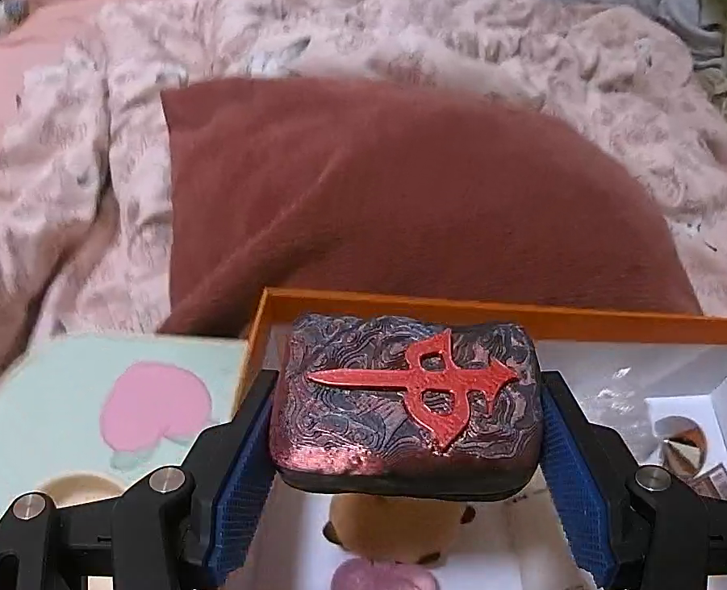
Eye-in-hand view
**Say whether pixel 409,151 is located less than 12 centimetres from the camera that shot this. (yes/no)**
no

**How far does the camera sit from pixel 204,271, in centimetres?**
approximately 27.0 centimetres

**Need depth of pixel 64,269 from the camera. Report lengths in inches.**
approximately 15.3 inches

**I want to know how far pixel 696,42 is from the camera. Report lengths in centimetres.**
approximately 68.9 centimetres

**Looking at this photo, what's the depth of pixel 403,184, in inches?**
approximately 9.2 inches

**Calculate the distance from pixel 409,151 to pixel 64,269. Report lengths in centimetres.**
approximately 33.1 centimetres

